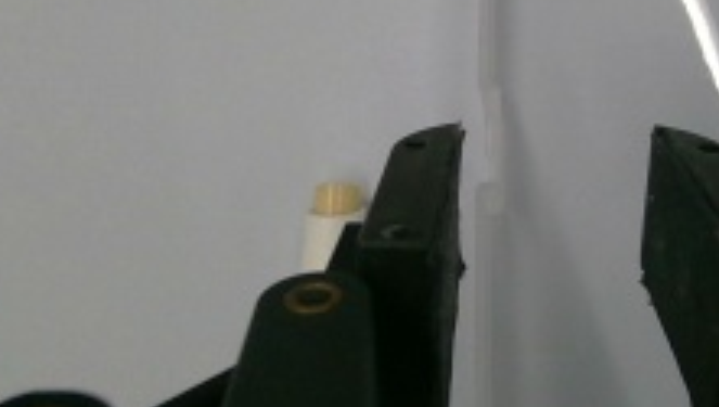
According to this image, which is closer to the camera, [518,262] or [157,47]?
[518,262]

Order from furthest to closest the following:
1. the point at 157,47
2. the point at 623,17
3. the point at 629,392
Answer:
the point at 157,47, the point at 623,17, the point at 629,392

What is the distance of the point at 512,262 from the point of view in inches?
6.11

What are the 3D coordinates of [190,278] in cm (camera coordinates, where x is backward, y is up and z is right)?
(-16.9, -1.6, -3.7)

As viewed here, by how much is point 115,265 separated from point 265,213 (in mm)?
35

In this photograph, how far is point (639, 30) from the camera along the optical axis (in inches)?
6.40

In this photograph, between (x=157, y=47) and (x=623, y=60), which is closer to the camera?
(x=623, y=60)

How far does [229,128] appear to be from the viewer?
0.177 meters

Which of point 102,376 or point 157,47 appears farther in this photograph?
point 157,47

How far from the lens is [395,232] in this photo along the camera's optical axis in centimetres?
7.8

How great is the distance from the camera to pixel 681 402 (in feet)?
0.462

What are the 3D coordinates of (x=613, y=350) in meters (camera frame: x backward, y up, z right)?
(-0.146, -0.031, 0.053)

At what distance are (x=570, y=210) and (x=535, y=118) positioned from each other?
24mm

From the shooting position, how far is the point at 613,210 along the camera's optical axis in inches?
6.03

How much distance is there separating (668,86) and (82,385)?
0.147 meters

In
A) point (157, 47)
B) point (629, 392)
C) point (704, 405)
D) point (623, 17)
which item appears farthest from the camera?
point (157, 47)

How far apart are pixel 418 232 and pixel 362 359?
0.060 ft

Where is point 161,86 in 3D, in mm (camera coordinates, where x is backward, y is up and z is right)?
(-184, 30, -48)

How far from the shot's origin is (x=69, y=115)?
187 mm

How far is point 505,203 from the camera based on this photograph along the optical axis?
159 mm

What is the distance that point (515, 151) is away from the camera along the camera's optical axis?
0.530ft

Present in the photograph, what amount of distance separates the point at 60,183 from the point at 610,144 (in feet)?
0.427

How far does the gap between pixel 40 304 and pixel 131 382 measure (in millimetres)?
29
